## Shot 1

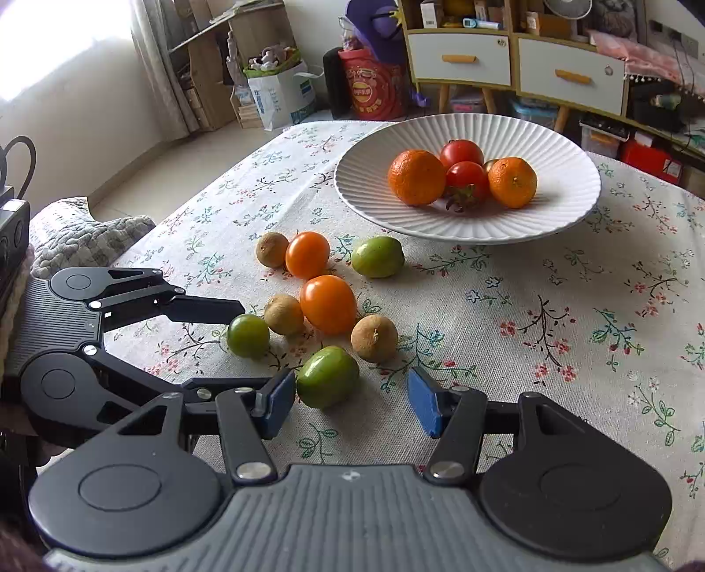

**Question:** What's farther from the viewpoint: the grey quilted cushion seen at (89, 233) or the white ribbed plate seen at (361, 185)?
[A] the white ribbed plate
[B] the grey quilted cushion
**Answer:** [B]

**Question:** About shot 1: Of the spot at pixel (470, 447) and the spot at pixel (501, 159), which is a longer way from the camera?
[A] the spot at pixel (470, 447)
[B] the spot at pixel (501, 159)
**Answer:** [B]

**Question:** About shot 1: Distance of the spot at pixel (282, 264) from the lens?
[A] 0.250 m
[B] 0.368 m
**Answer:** [A]

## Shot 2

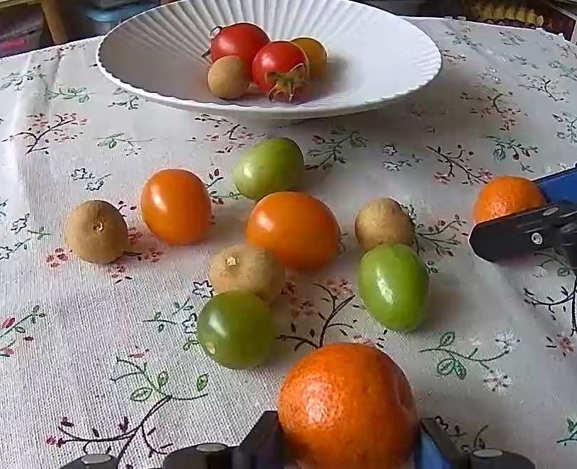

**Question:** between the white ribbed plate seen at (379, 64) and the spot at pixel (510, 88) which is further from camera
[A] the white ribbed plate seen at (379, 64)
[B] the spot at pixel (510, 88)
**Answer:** [B]

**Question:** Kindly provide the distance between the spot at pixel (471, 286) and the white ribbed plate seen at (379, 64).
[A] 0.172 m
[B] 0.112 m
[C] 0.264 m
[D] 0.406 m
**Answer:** [A]

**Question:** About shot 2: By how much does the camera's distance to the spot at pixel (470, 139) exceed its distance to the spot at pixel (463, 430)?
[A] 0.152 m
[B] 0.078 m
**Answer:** [A]

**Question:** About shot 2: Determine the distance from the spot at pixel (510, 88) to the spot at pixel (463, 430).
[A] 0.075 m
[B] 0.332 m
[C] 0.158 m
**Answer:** [B]

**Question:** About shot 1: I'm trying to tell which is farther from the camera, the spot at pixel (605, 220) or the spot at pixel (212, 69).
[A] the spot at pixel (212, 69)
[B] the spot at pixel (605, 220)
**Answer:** [A]

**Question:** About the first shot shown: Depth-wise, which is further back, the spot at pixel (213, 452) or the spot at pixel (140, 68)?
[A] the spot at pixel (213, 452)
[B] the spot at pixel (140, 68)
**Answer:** [B]

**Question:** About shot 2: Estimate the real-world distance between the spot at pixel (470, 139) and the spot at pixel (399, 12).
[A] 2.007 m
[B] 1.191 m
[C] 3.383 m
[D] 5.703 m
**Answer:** [B]

